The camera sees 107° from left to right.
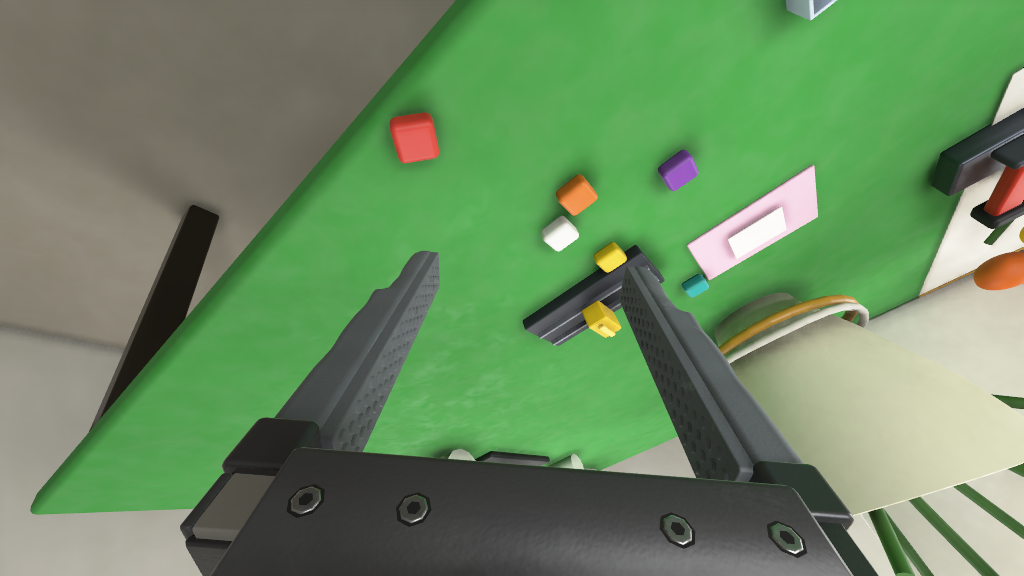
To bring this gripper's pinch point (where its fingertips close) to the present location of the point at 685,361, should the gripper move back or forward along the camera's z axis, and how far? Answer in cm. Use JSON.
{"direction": "back", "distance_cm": 6.3}

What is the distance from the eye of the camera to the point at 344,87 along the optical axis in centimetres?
92.1

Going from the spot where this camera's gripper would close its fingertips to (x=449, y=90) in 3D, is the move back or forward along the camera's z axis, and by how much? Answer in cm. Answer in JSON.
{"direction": "forward", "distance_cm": 10.9}

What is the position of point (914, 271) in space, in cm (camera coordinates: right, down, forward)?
(82.1, -3.4, 77.2)

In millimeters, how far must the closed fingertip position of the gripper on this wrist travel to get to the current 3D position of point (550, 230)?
238

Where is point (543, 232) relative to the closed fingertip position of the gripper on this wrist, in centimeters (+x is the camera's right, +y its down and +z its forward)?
(2.5, -5.4, 23.5)

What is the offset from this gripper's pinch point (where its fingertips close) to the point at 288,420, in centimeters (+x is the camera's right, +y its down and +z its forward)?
(-5.2, 3.1, -9.3)

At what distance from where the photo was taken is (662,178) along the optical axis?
38.3 centimetres

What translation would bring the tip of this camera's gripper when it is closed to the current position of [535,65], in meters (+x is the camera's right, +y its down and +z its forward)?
(0.009, -0.159, 0.111)

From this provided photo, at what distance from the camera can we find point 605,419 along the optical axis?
101.9cm

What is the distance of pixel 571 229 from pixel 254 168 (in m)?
1.005

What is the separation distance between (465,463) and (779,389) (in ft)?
2.154

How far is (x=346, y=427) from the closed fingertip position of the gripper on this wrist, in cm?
10.3

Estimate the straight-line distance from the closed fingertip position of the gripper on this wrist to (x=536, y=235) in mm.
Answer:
253

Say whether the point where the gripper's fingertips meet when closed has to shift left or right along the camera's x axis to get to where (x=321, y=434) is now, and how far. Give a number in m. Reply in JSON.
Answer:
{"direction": "left", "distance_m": 0.047}

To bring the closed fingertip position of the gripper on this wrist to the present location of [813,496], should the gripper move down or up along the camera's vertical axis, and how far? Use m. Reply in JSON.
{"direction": "down", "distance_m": 0.043}

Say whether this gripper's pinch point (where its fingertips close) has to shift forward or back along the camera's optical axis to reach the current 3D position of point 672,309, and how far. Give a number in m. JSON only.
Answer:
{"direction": "back", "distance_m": 0.038}

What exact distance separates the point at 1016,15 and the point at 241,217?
1.474m

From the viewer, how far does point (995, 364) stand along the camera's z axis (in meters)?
0.782

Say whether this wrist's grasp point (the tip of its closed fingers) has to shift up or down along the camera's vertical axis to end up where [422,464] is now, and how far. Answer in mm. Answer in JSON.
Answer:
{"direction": "down", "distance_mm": 33}
